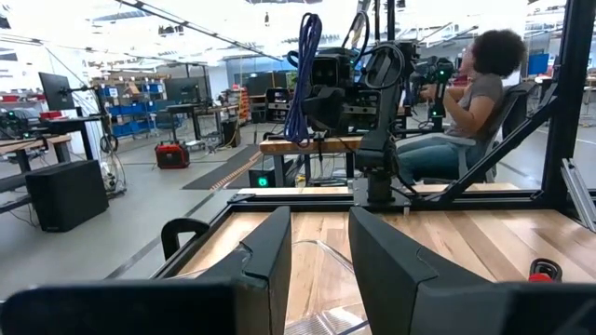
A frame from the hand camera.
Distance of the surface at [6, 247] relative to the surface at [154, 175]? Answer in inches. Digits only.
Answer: 85.0
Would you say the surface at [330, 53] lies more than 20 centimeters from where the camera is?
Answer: yes
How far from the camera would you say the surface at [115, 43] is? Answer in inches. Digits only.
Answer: 201.3
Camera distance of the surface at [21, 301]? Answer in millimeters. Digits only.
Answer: 35
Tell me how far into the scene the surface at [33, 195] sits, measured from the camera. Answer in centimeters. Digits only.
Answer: 285.5
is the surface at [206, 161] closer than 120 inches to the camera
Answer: no
